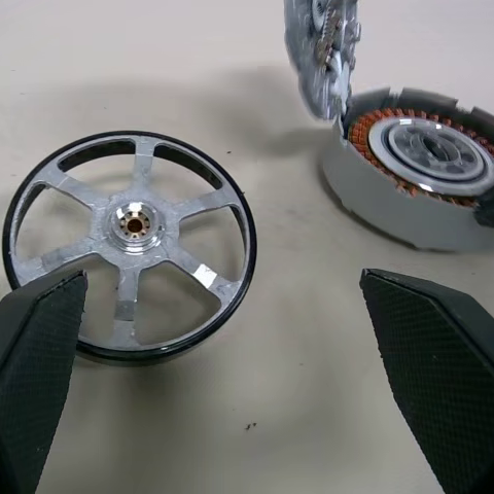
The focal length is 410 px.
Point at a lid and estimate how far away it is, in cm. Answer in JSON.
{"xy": [322, 28], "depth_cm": 15.5}
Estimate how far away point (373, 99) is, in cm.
20.3
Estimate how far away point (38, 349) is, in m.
0.071
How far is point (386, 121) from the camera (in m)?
0.192
